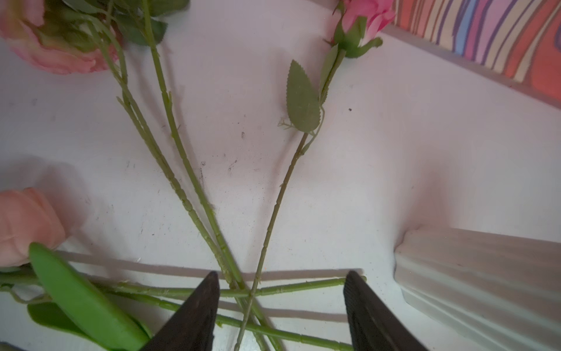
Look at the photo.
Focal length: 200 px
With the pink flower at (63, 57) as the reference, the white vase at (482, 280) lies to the right in the picture.
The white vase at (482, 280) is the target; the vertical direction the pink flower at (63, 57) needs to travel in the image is down.
